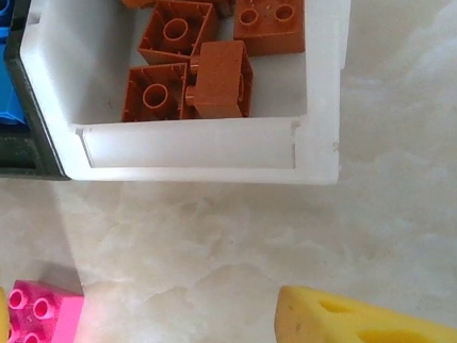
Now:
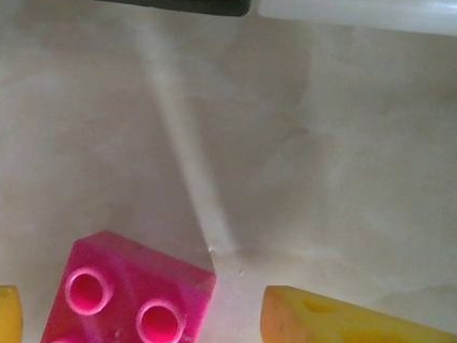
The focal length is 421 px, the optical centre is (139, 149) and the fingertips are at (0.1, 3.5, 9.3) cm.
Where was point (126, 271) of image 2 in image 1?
[33, 290]
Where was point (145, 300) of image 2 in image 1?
[37, 299]
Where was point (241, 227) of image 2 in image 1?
[94, 271]
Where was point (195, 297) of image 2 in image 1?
[59, 297]
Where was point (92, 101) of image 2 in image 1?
[33, 220]
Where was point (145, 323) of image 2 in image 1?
[36, 308]
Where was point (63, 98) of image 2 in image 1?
[22, 220]
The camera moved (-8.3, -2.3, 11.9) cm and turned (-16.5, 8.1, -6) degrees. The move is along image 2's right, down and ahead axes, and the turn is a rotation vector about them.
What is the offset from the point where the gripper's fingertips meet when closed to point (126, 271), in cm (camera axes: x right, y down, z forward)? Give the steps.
Match in image 1: (33, 290)
Lens distortion: small
Corrected for the turn = (33, 290) rotated by (16.5, -8.1, 6) degrees = (-34, 153)
Parallax in x = -34 − 126 = -160 px
Pixels from centre = -34 − 139 = -173 px
Depth = (focal length × move right − pixels from centre × move ahead) / parallax = (421 × (-8.3) − (-173) × 11.9) / (-160) = (-3494.3 − (-2058.7)) / (-160) = -1435.6 / (-160) = 9.0 cm
Right of the camera = (x − centre x) × depth / focal length = (126 − 139) × 9.0 / 421 = -0.3 cm
Down from the camera = (y − centre y) × depth / focal length = (271 − 149) × 9.0 / 421 = 2.6 cm
Offset = (right, down, depth) − fingertips = (-0.3, 2.6, 9.0) − (0.1, 3.5, 9.3) = (-0.4, -0.9, -0.3) cm
Between the fingers? maybe
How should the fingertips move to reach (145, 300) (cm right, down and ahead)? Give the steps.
Match in image 1: (37, 299)
Lens distortion: small
Corrected for the turn = (37, 299) rotated by (16.5, -8.1, 6) degrees = (-30, 161)
Parallax in x = -30 − 145 = -175 px
Pixels from centre = -30 − 139 = -169 px
Depth = (focal length × move right − pixels from centre × move ahead) / parallax = (421 × (-8.3) − (-169) × 11.9) / (-175) = (-3494.3 − (-2011.1)) / (-175) = -1483.2 / (-175) = 8.5 cm
Right of the camera = (x − centre x) × depth / focal length = (145 − 139) × 8.5 / 421 = 0.1 cm
Down from the camera = (y − centre y) × depth / focal length = (300 − 149) × 8.5 / 421 = 3.0 cm
Offset = (right, down, depth) − fingertips = (0.1, 3.0, 8.5) − (0.1, 3.5, 9.3) = (0.0, -0.5, -0.8) cm
Between the fingers? yes
